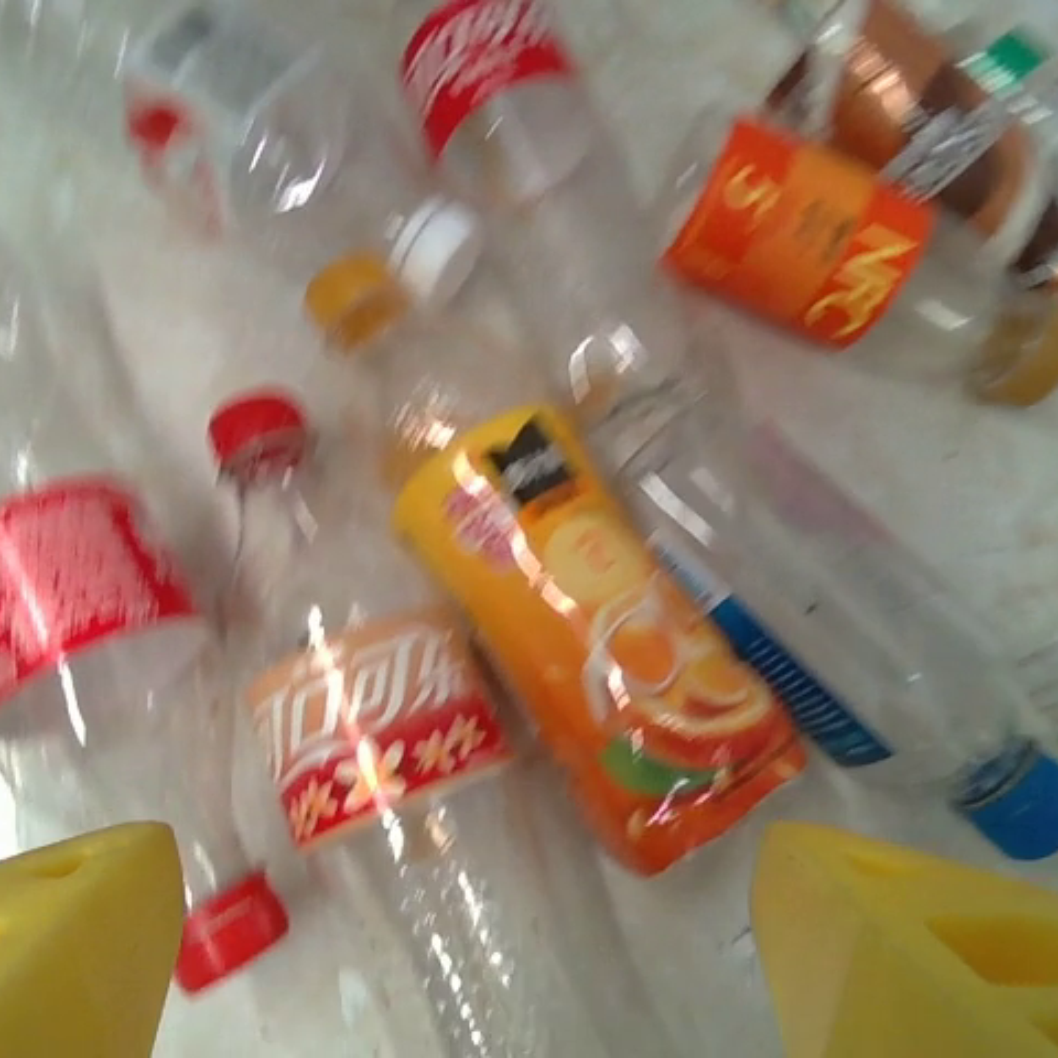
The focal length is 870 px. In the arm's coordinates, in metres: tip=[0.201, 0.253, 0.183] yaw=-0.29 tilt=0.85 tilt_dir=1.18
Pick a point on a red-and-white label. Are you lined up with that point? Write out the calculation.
Red-and-white label: at (56, 571)
Going straight down, the gripper lands at: (403, 886)
Offset right in the image ≈ -0.089 m
Offset up in the image ≈ 0.071 m
Image right, in the arm's axes = (cos(yaw), sin(yaw)) = (cos(-0.29), sin(-0.29)) = (0.958, -0.286)
Image up, in the arm's axes = (-sin(yaw), cos(yaw)) = (0.286, 0.958)
Move = offset right × image right + offset up × image up = -0.089 × (0.958, -0.286) + 0.071 × (0.286, 0.958) = (-0.065, 0.093) m
New position = tip + move = (0.201, 0.253) + (-0.065, 0.093) = (0.136, 0.346) m
Length of the move = √((-0.065)² + 0.093²) = 0.113 m
Lined up (within 0.02 m)? 0.113 ≥ 0.02, so no
